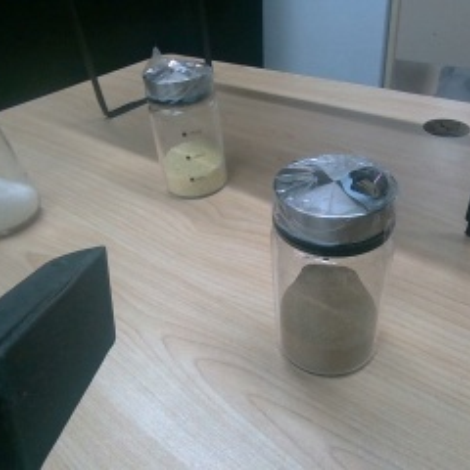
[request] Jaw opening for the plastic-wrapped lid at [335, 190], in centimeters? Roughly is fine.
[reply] 5 cm
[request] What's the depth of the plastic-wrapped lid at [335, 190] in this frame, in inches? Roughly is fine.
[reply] 8 in
